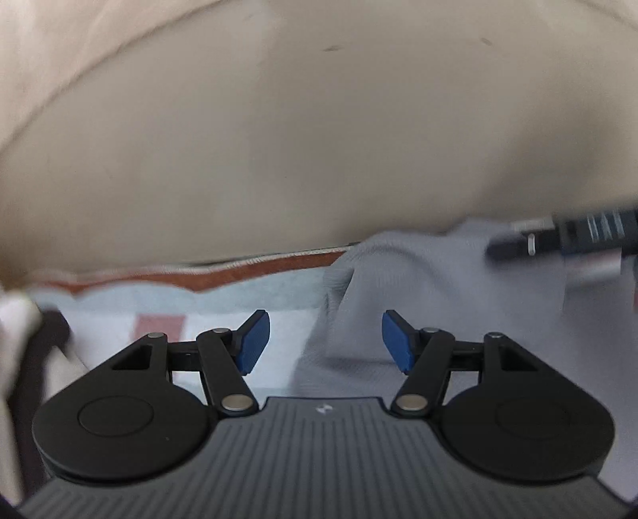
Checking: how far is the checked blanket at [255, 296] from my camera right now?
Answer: About 25 centimeters
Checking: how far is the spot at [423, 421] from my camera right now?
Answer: About 6 centimeters
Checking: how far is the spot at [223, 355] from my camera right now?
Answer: About 8 centimeters
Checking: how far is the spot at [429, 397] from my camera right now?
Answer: About 6 centimeters
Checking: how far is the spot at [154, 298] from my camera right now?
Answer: About 26 centimeters
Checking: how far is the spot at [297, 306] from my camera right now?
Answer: About 24 centimeters
